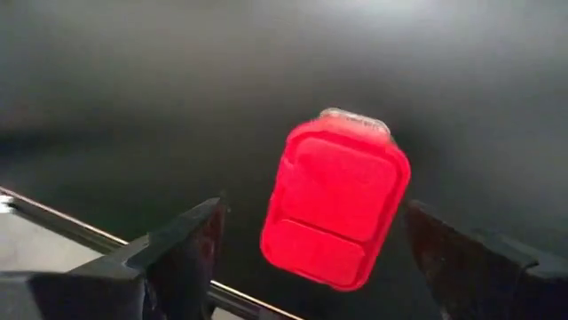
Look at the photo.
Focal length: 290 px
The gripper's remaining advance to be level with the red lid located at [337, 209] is 0.6 cm.
